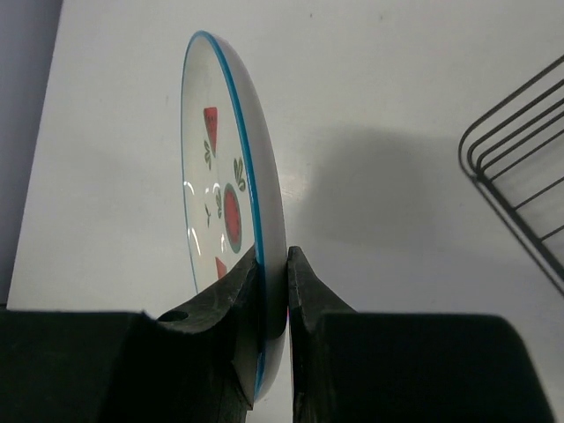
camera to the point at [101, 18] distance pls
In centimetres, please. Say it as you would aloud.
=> Fifty-five centimetres.
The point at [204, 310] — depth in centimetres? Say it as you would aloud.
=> Eight centimetres.
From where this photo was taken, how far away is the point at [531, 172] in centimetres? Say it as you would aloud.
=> Twenty-nine centimetres.
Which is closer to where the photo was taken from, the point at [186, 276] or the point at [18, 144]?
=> The point at [186, 276].
